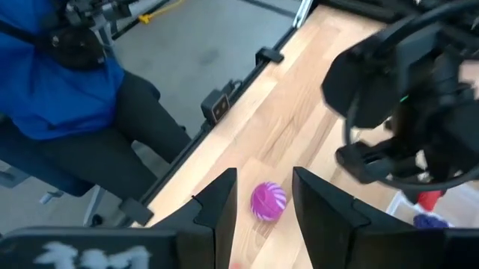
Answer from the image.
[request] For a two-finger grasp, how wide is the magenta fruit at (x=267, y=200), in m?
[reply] Roughly 0.053 metres.
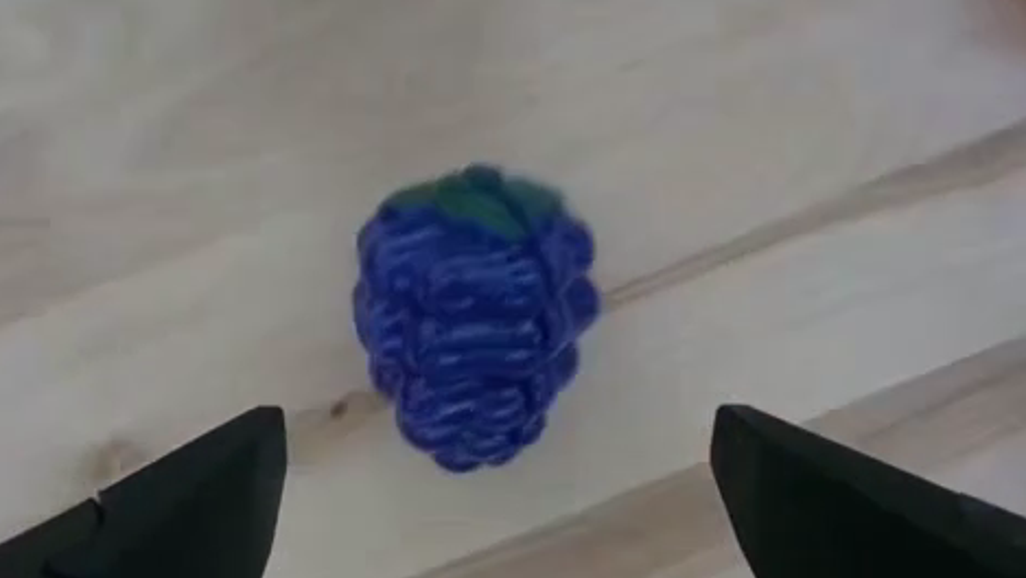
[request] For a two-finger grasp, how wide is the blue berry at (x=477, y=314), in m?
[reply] Roughly 0.045 metres.
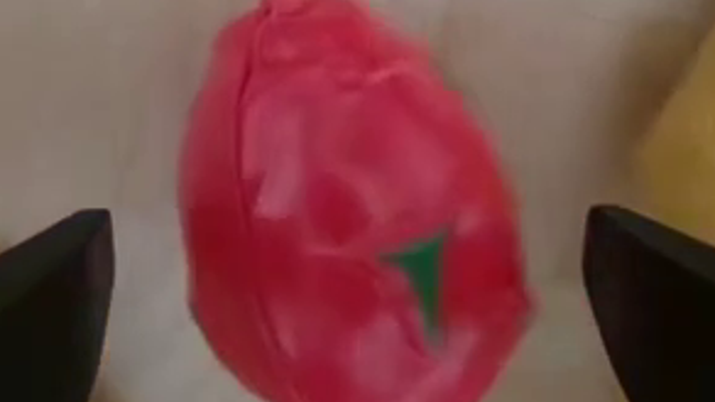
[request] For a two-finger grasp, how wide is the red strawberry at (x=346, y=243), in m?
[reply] Roughly 0.051 metres.
